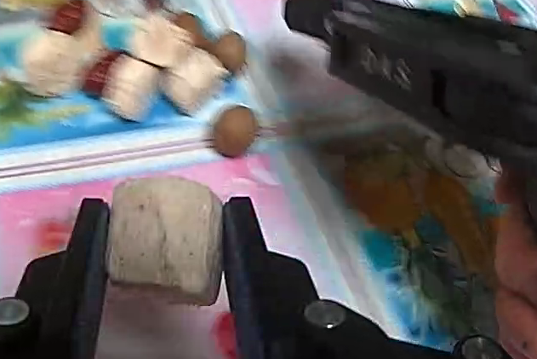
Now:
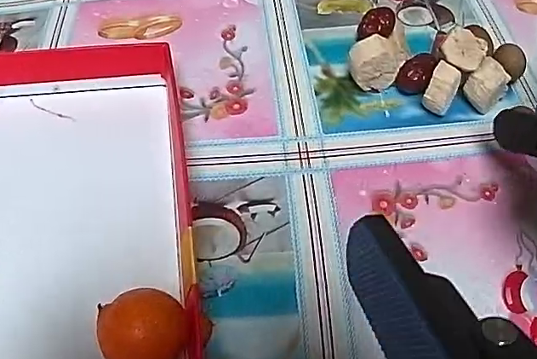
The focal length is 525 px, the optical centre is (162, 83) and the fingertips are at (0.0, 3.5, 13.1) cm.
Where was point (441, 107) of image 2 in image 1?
[132, 111]
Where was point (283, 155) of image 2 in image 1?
out of view
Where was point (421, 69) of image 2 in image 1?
[104, 68]
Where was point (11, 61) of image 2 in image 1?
out of view
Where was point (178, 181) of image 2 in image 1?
out of view
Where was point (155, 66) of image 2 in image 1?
out of view
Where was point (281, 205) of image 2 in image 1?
out of view
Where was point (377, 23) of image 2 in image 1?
[62, 17]
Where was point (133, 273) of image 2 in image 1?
out of view
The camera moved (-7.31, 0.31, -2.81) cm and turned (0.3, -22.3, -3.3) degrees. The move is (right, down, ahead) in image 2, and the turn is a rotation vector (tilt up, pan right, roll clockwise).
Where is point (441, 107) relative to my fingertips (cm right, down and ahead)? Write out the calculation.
Same point in image 1: (132, 111)
Lens distortion: too large to triangulate
Estimated depth ≈ 24.6 cm
Right of the camera ≈ 14.5 cm
Down from the camera ≈ 1.2 cm
From the fingertips = (right, down, depth) - fingertips = (14.5, 1.2, 24.6) - (0.0, 3.5, 13.1) = (14.5, -2.3, 11.5) cm
Between the fingers? no
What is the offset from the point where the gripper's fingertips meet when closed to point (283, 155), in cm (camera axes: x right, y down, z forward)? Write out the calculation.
Same point in image 1: out of view, so can't triangulate
Estimated depth ≈ 25.5 cm
Right of the camera ≈ 6.1 cm
Down from the camera ≈ 3.6 cm
From the fingertips = (right, down, depth) - fingertips = (6.1, 3.6, 25.5) - (0.0, 3.5, 13.1) = (6.1, 0.1, 12.4) cm
Between the fingers? no
